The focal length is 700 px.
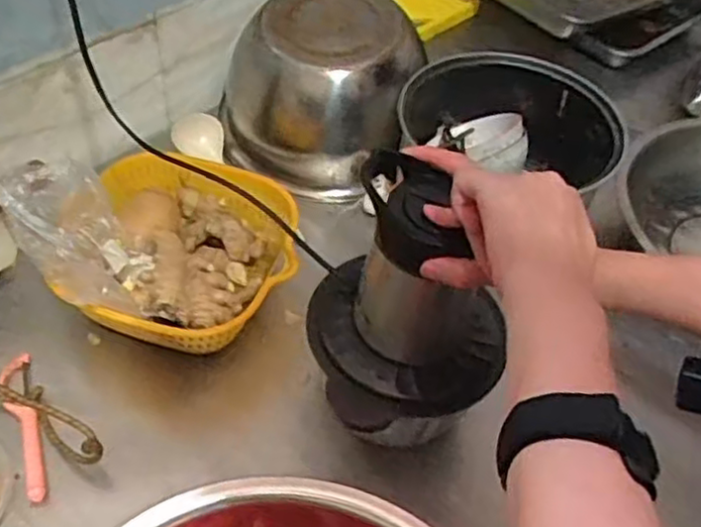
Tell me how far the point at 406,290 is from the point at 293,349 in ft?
0.538

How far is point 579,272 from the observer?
394mm

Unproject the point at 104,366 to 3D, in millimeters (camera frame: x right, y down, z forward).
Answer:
(-231, 96, 633)

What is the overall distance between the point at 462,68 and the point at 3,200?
1.484ft

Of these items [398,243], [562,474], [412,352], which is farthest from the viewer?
[412,352]

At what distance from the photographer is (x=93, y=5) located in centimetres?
68.5

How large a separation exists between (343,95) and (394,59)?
0.202 feet

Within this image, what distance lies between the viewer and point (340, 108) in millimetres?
732

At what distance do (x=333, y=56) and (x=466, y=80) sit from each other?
0.139 meters

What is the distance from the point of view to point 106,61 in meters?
0.723

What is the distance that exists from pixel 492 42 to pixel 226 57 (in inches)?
12.40

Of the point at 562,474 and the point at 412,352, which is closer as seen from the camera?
the point at 562,474

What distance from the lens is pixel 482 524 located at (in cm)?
57.1

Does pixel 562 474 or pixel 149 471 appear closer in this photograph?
pixel 562 474

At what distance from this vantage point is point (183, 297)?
62.1 centimetres

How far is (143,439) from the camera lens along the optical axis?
0.600m

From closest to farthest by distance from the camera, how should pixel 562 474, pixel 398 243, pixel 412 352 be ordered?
pixel 562 474 → pixel 398 243 → pixel 412 352

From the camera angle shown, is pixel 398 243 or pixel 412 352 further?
pixel 412 352

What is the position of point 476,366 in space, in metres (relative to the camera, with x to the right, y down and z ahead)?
(0.096, 0.081, 0.565)

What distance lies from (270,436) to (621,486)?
0.351m

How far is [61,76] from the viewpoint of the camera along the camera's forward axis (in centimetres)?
69.2

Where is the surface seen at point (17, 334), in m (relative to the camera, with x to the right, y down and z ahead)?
(-0.316, 0.068, 0.635)

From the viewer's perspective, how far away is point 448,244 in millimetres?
480
